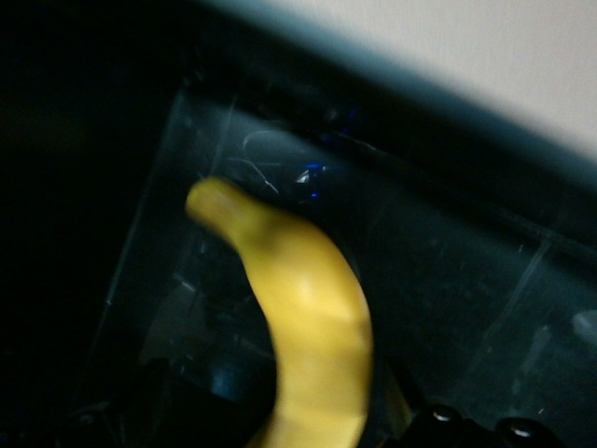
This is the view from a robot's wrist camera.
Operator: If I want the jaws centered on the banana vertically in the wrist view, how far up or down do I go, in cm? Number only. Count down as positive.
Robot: -4.8
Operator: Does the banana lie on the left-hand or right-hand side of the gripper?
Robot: right
